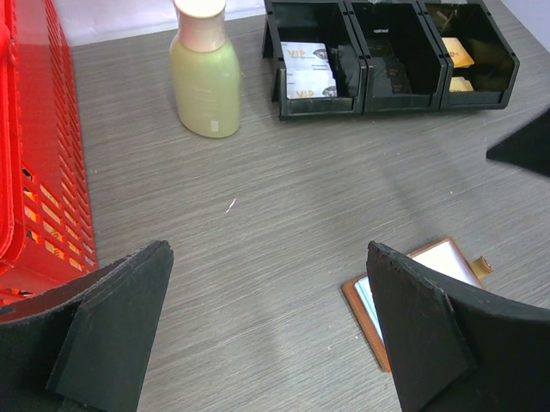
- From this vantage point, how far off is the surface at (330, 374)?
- 35.7 cm
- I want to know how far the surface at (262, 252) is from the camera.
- 40.3 cm
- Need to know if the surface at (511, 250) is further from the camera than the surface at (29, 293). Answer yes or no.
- yes
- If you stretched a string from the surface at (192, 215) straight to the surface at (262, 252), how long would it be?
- 9.7 cm
